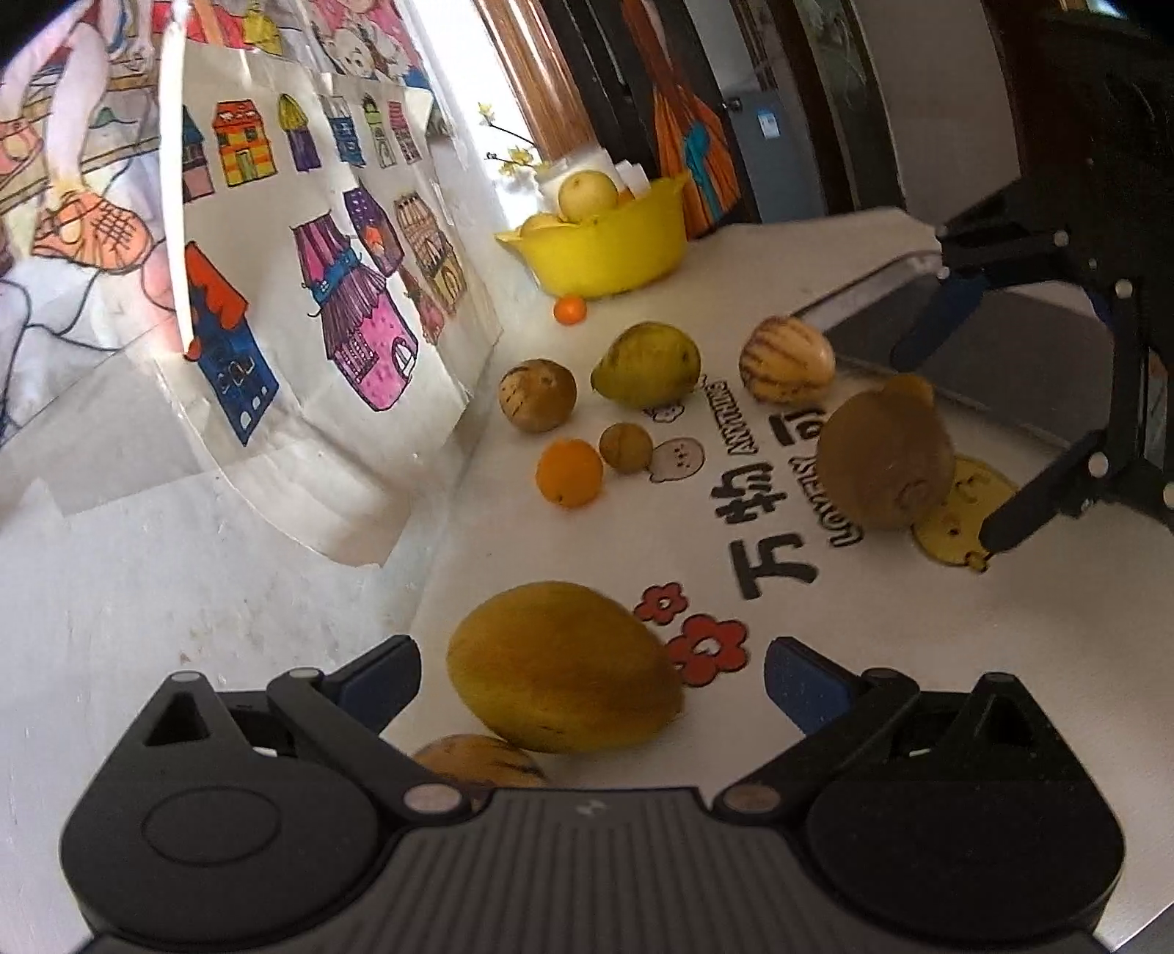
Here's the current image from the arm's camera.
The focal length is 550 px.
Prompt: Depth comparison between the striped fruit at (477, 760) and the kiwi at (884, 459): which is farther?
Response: The kiwi lies farther out.

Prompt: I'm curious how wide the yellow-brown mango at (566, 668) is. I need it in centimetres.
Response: I'd put it at 6.9 cm.

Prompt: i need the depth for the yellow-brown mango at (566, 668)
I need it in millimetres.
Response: About 146 mm from the camera.

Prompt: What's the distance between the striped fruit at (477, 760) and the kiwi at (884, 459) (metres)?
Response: Roughly 0.168 m in a straight line.

